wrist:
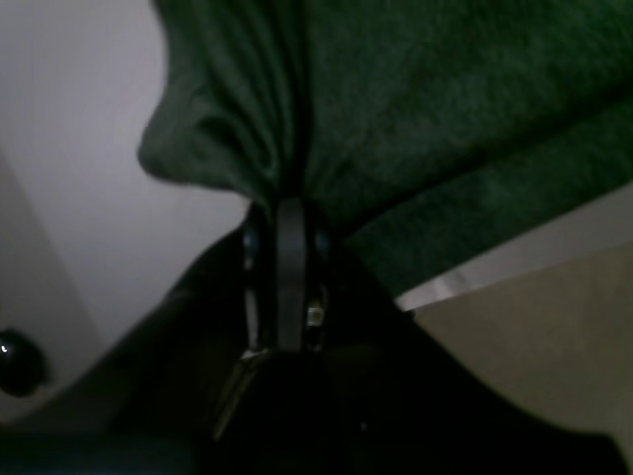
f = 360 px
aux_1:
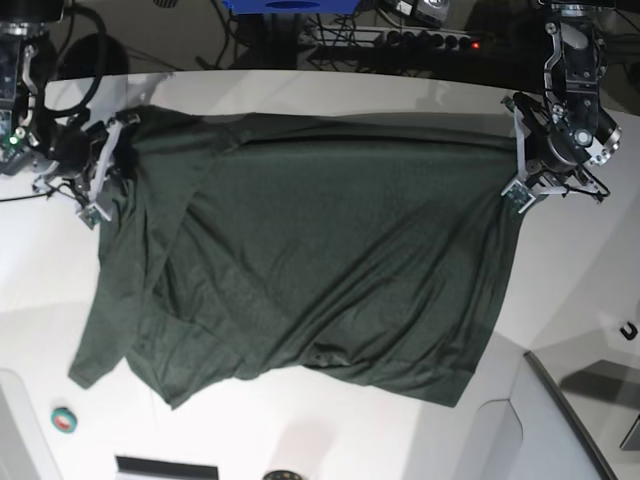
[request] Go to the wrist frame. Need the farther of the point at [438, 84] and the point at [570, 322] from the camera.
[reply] I think the point at [570, 322].
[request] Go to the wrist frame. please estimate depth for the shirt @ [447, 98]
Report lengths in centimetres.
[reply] 14.5 centimetres from the camera.
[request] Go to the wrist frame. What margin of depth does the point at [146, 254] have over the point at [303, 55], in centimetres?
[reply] Close to 11.3 centimetres.
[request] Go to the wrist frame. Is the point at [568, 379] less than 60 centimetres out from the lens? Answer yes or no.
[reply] no
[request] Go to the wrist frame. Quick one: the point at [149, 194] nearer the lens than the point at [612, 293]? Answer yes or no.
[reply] yes
